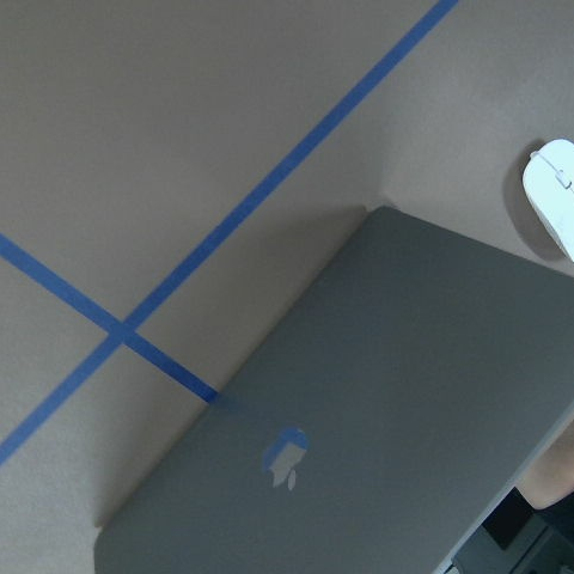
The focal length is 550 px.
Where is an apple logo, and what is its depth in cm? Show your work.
Position in the image: (288, 449)
Endpoints: (274, 485), (294, 428)
Apparent size = √((294 - 274)² + (485 - 428)²) = 60 px
Physical size ≈ 3.2 cm
Depth = focal length × physical size / apparent size = 550 × 3.2 / 60 = 29.3 cm
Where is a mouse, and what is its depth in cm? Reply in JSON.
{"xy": [567, 194], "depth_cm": 43.2}
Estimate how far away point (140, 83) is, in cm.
30.5
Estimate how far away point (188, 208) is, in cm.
33.7
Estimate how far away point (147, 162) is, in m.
0.319
